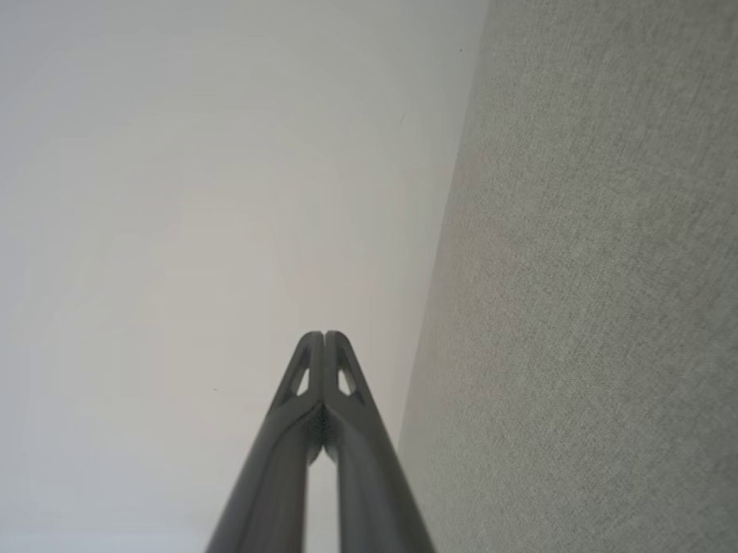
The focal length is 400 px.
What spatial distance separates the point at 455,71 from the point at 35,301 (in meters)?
0.69

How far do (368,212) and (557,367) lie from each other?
42.4 cm

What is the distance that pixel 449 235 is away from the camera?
374 millimetres

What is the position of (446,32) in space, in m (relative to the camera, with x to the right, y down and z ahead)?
(0.094, -0.297, 0.497)

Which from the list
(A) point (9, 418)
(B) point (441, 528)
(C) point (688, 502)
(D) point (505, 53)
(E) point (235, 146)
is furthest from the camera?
(A) point (9, 418)

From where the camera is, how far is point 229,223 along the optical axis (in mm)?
564

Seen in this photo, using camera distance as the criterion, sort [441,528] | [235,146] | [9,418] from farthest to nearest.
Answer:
1. [9,418]
2. [235,146]
3. [441,528]

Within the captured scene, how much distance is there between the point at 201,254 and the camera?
0.58m

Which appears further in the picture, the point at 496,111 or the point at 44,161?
the point at 44,161

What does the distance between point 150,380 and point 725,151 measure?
76.5 centimetres

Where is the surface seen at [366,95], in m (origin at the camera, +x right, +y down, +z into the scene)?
(-0.003, -0.234, 0.520)

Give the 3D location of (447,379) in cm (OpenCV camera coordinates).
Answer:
(6.9, 9.2, 37.2)

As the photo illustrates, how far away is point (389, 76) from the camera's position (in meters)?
0.51

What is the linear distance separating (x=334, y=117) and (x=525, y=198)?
0.35 meters

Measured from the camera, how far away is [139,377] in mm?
665

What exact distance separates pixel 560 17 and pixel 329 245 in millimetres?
439

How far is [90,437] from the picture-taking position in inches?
28.00

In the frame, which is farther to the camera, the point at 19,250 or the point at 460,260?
the point at 19,250

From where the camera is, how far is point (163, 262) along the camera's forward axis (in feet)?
1.87

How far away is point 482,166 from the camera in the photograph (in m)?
0.30

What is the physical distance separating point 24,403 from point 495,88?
0.87m

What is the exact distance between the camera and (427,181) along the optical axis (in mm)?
592

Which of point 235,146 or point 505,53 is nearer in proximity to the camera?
point 505,53
